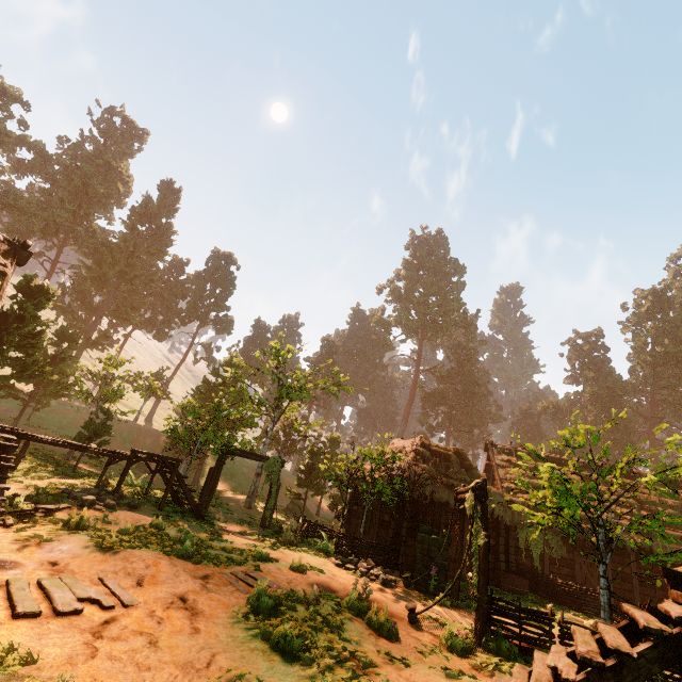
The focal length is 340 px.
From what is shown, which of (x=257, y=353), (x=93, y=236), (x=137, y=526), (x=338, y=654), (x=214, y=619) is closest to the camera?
(x=338, y=654)

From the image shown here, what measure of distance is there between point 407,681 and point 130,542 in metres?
7.25

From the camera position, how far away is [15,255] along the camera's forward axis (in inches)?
443

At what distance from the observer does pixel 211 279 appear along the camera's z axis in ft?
182

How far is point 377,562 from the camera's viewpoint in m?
14.1

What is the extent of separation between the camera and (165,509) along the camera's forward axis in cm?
1431

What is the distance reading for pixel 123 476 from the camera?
13047 mm

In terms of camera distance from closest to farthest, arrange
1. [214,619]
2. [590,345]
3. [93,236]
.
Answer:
[214,619]
[93,236]
[590,345]

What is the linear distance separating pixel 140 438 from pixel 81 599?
1407 inches

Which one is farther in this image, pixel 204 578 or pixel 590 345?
pixel 590 345

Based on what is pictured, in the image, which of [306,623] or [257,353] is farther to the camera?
[257,353]

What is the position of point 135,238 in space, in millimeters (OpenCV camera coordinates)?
(-26168, -13118, 43500)

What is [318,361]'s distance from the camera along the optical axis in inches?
2347

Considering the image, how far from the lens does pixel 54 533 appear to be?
842cm

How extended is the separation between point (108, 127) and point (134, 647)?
217 ft

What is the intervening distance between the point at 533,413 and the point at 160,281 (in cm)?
6511

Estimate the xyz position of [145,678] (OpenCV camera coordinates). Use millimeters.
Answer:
(-2453, 4231, 4277)

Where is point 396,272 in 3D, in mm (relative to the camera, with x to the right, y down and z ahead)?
(11074, -13605, 67500)

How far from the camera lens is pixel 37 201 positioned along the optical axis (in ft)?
126

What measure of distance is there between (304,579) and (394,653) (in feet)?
13.9

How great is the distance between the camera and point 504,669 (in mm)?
6797

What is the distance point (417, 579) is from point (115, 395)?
20042 mm

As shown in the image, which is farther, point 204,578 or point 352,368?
point 352,368
